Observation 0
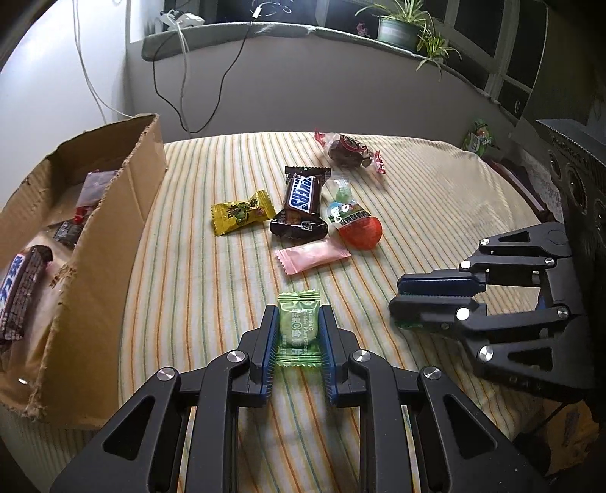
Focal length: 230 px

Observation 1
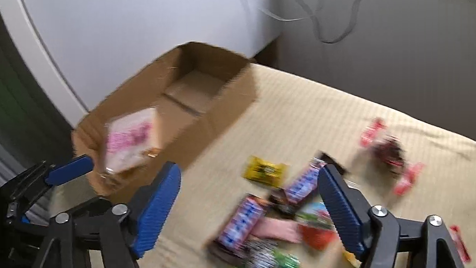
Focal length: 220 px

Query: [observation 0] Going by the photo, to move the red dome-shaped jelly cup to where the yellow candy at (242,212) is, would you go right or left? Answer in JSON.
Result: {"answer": "left"}
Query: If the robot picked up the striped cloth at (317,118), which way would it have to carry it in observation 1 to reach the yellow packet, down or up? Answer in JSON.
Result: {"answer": "down"}
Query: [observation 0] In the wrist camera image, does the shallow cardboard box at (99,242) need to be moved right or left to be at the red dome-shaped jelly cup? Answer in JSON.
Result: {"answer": "right"}
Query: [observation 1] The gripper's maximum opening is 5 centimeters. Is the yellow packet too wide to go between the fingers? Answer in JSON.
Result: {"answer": false}
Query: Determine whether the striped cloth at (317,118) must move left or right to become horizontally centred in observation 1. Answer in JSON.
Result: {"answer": "left"}
